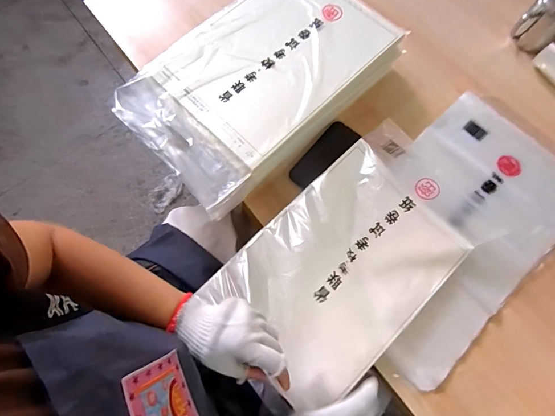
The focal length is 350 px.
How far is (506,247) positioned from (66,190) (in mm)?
1594

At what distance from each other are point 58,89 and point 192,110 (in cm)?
155.4

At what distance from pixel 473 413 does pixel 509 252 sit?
0.25 metres

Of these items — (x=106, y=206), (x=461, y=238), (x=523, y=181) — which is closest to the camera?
(x=461, y=238)

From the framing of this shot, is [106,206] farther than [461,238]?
Yes

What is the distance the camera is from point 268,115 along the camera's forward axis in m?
0.56

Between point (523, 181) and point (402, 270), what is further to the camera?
point (523, 181)

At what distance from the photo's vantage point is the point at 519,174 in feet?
2.09

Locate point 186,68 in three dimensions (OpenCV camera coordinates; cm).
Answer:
(-15.6, -24.1, 58.8)

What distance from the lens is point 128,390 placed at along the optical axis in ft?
0.86

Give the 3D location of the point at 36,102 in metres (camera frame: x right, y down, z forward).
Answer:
(-1.156, -0.509, 1.629)

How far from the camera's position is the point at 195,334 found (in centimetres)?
40.1

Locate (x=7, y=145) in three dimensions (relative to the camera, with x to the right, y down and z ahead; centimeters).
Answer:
(-127.1, -29.4, 159.8)

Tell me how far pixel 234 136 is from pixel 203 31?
0.22 m

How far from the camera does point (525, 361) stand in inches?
21.59

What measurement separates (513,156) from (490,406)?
426 mm

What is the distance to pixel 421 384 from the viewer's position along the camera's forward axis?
1.713 feet

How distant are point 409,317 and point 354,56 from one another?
1.439 feet

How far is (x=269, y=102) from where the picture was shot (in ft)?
1.88

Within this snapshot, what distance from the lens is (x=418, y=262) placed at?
56.1cm

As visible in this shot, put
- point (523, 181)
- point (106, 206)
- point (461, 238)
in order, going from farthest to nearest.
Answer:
point (106, 206)
point (523, 181)
point (461, 238)

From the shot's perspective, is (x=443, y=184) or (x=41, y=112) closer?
(x=443, y=184)

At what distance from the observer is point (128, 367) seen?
27.3cm
